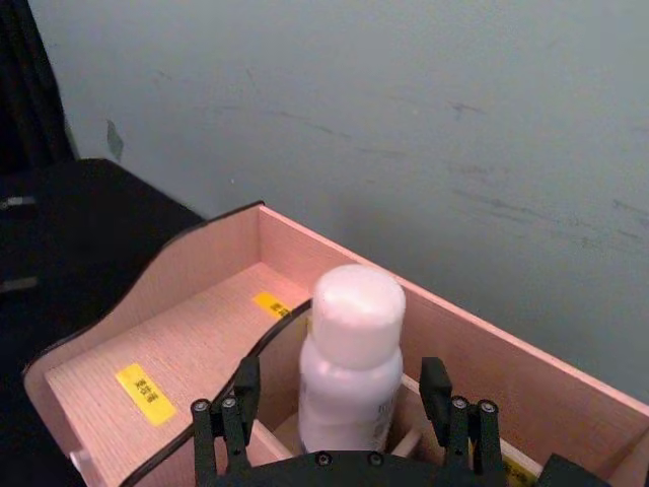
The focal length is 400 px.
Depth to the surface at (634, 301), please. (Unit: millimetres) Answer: 248 millimetres.
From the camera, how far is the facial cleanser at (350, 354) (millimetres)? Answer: 148 millimetres.
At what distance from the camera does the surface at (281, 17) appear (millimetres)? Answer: 345 millimetres.
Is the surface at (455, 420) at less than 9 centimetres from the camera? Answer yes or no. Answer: No.
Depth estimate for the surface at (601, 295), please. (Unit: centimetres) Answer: 25.9 centimetres.
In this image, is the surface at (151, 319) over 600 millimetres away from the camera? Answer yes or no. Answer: No.
